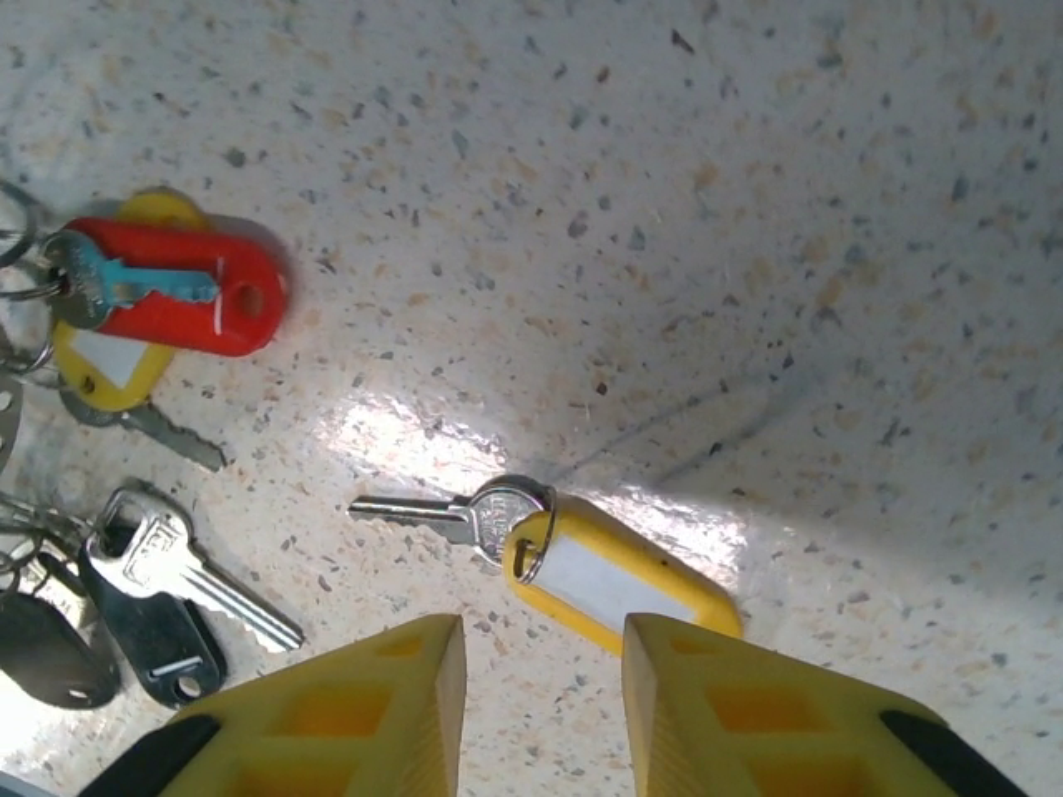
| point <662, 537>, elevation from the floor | 0 mm |
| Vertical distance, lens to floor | 108 mm |
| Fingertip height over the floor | 32 mm |
